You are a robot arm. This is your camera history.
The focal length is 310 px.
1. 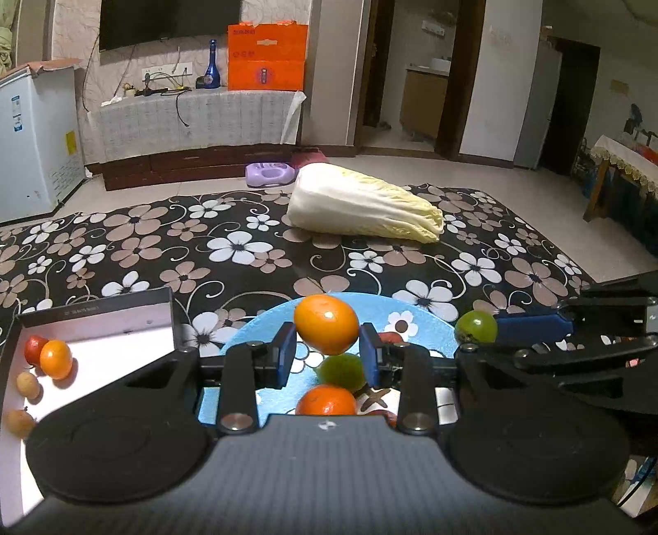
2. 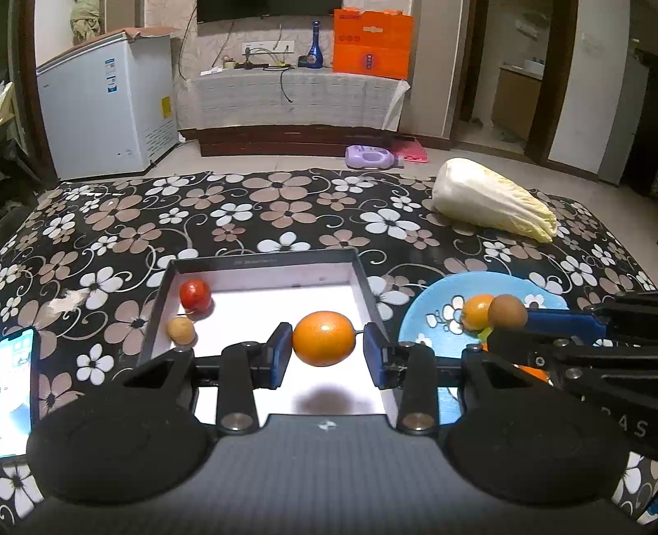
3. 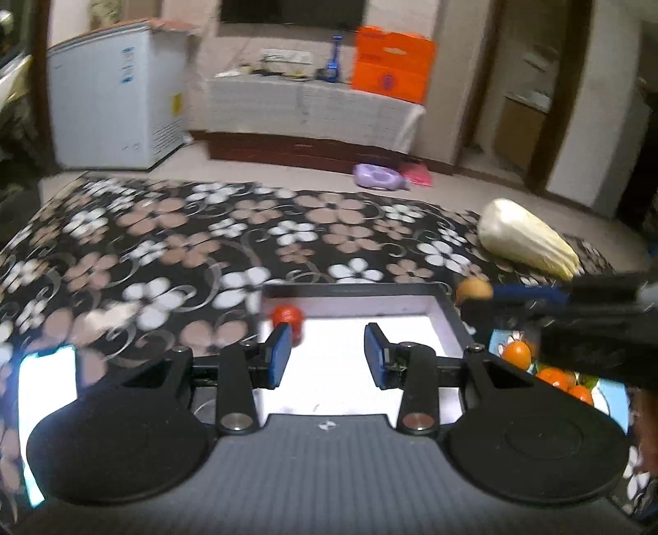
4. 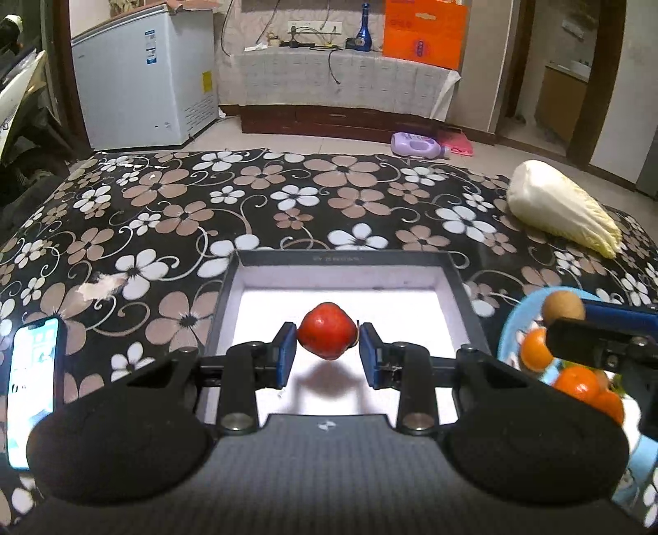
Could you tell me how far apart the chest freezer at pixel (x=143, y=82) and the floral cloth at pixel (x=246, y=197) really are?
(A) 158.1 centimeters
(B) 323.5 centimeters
A

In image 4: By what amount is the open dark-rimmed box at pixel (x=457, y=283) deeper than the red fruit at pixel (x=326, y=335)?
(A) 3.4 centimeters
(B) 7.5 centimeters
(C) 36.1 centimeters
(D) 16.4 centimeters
B

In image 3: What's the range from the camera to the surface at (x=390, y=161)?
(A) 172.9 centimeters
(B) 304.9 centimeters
A

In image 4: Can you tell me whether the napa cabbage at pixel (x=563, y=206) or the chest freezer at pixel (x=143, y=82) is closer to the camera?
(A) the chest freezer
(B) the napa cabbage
B

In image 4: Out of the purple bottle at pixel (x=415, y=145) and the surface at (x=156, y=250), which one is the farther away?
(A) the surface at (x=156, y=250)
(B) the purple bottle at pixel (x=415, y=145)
B

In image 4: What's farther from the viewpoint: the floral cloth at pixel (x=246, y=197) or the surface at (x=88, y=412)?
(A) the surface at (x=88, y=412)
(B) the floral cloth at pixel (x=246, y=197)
B

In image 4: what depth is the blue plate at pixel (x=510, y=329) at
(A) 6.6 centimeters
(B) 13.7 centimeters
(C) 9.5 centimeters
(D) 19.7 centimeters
D

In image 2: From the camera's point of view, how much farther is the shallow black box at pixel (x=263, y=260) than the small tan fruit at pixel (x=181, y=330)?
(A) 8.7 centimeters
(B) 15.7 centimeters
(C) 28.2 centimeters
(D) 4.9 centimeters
D

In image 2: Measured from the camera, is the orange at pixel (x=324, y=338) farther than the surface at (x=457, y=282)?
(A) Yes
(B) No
B

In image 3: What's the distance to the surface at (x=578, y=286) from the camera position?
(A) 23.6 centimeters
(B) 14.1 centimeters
B

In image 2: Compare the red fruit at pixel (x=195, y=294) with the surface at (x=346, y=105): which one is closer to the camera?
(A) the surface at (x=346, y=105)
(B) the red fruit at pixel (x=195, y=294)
B

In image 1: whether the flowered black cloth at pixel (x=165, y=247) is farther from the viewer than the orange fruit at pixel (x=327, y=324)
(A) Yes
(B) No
A

